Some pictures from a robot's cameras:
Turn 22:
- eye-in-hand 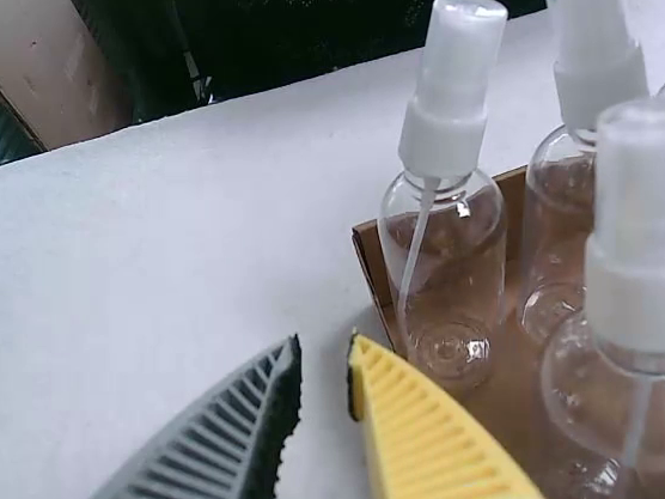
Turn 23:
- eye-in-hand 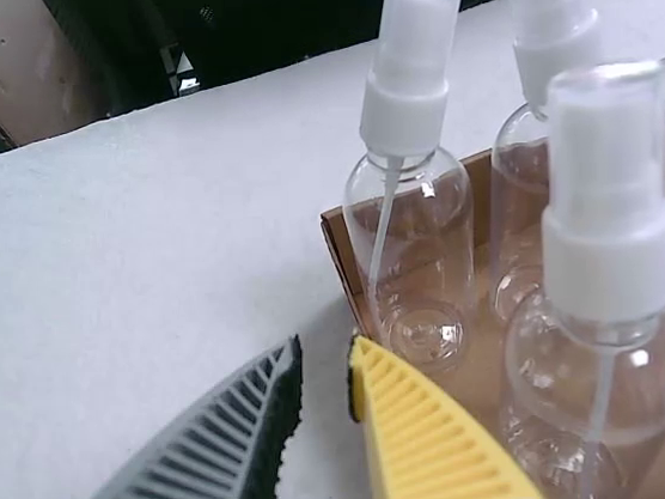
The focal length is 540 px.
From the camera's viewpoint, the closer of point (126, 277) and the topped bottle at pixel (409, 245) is the topped bottle at pixel (409, 245).
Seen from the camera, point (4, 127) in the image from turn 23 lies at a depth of 85 cm.
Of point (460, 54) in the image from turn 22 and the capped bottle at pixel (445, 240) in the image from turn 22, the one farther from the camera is the capped bottle at pixel (445, 240) in the image from turn 22.
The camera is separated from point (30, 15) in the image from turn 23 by 102 cm.
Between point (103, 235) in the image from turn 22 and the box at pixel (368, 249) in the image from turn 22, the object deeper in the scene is point (103, 235) in the image from turn 22.
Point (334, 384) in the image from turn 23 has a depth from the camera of 22 cm.
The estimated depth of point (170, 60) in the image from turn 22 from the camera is 159 cm.
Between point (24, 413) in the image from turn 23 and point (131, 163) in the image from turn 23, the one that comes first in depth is point (24, 413) in the image from turn 23.
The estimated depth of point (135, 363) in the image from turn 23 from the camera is 26 cm.
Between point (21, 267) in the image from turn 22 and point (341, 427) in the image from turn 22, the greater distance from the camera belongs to point (21, 267) in the image from turn 22.
